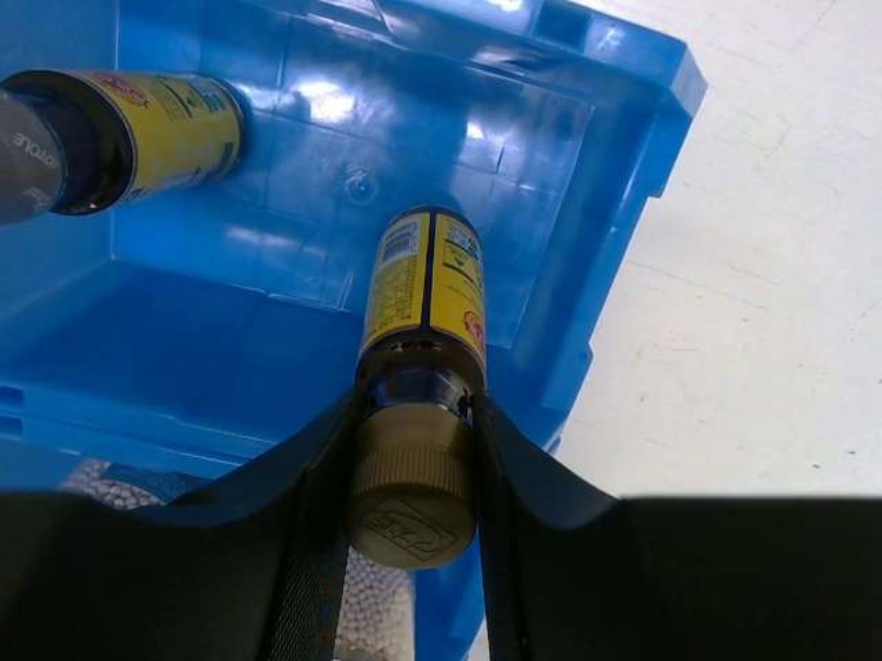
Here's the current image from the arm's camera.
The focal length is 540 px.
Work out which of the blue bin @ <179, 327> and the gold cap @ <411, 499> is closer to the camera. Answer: gold cap
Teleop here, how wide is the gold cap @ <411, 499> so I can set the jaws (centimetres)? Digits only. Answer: 2.6
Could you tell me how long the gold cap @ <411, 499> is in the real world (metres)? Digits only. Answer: 0.038
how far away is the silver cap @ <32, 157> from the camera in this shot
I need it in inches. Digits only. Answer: 4.3
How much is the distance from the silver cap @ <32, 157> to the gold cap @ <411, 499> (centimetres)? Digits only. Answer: 10.6
